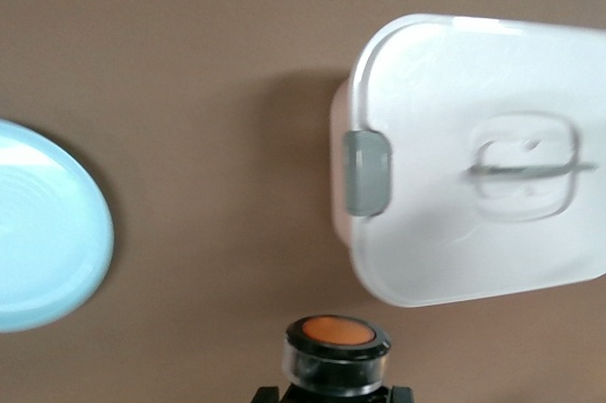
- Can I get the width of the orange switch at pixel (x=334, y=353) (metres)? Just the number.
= 0.033
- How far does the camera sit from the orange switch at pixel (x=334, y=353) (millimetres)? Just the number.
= 136
